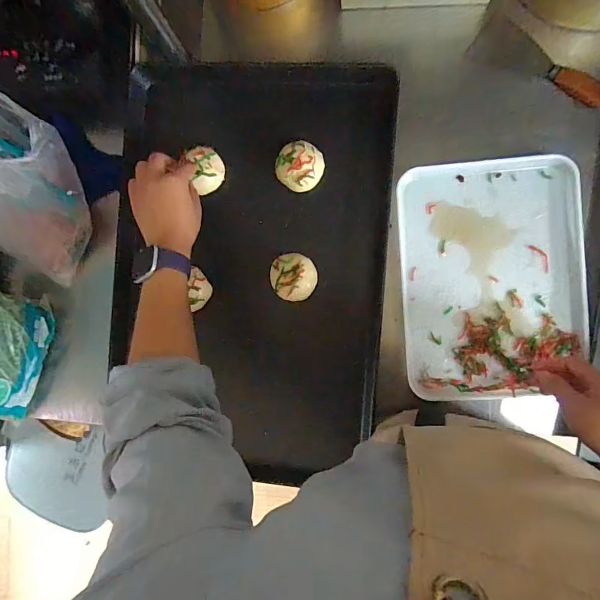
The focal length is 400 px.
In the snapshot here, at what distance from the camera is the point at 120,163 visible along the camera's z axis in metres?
0.61

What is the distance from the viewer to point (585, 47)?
547mm

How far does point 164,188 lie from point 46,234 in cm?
18.3

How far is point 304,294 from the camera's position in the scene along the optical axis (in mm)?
559

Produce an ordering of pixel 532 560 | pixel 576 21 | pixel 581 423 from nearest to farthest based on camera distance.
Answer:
1. pixel 532 560
2. pixel 581 423
3. pixel 576 21

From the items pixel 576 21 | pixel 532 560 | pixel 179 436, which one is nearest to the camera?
pixel 532 560

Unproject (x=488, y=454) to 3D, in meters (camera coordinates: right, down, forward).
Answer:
(0.129, 0.106, 0.274)

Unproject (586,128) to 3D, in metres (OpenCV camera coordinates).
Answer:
(0.373, -0.222, 0.518)

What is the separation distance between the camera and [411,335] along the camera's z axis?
0.56 m

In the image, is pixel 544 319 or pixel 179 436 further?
pixel 544 319

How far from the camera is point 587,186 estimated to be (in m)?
0.53

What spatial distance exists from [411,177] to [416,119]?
0.12 meters

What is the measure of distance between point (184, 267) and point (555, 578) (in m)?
0.42

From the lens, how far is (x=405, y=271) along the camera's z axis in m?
0.56

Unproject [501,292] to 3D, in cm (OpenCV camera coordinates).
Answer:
(27.9, -1.0, 55.2)

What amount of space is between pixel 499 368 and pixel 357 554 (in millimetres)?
431

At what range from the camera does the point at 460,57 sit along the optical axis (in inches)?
22.73

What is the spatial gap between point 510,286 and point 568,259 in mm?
80

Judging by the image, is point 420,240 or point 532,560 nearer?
point 532,560

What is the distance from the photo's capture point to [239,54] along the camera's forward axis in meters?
0.65

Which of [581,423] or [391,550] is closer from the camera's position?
[391,550]

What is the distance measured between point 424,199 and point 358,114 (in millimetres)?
151

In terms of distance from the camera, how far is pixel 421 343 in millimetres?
561
